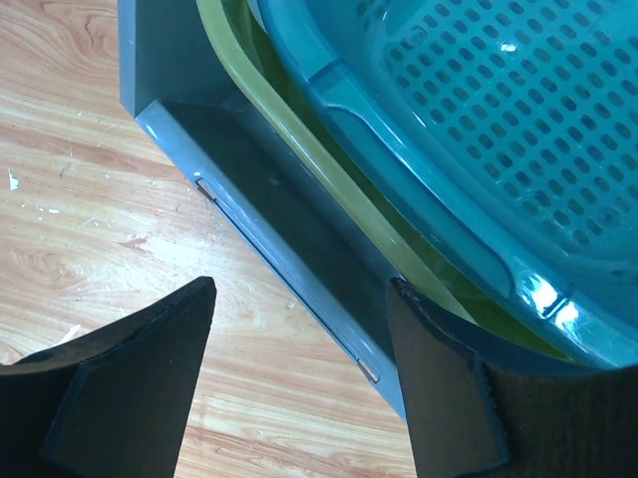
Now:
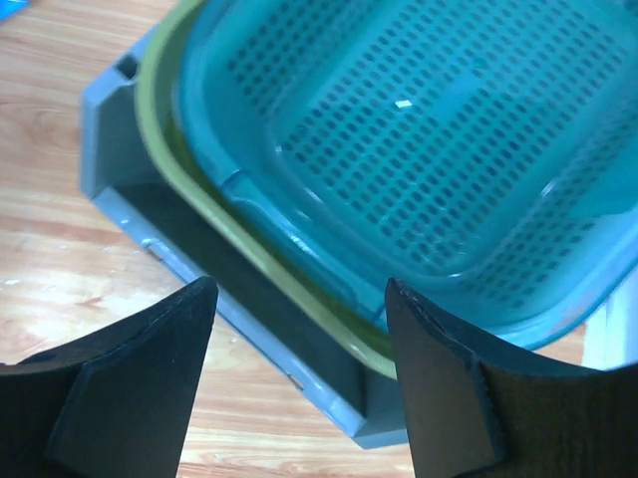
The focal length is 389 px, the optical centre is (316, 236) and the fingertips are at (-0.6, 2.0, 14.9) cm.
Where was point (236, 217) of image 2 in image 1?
[320, 137]
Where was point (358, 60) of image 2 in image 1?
out of view
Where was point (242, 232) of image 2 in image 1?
[327, 158]
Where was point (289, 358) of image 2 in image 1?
[360, 338]
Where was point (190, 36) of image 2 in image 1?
out of view
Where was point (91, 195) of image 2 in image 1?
[134, 111]
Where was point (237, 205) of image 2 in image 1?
[327, 115]
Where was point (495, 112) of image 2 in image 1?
out of view
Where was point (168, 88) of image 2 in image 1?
out of view
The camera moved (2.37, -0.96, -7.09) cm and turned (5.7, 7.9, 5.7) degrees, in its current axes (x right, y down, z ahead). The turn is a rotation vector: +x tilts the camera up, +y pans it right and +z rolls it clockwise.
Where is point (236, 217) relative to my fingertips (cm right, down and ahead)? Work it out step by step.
In image 1: (320, 137)
Lens distortion: small
Without the rotation = (320, 137) rotated by (-5.7, -7.9, -5.7) degrees = (259, 179)
Shift in y = 179 − 217 = -38 px
Pixels from centre = 179 − 236 = -57 px
Depth = (focal length × move down − pixels from centre × move ahead) / shift = (389 × (-0.96) − (-57) × (-7.09)) / (-38) = (-373.44 − 404.13) / (-38) = -777.57 / (-38) = 20.5 cm
Right of the camera = (x − centre x) × depth / focal length = (236 − 316) × 20.5 / 389 = -4.2 cm
Down from the camera = (y − centre y) × depth / focal length = (217 − 236) × 20.5 / 389 = -1.0 cm
Offset = (right, down, depth) − fingertips = (-4.2, -1.0, 20.5) − (-0.6, 2.0, 14.9) = (-3.6, -3.0, 5.6) cm
Between the fingers? no
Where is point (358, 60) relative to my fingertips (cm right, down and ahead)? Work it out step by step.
In image 1: out of view, so can't triangulate
Depth ≈ 32.8 cm
Right of the camera ≈ 3.6 cm
Down from the camera ≈ -15.0 cm
Offset = (right, down, depth) − fingertips = (3.6, -15.0, 32.8) − (-0.6, 2.0, 14.9) = (4.2, -17.0, 17.9) cm
Between the fingers? no
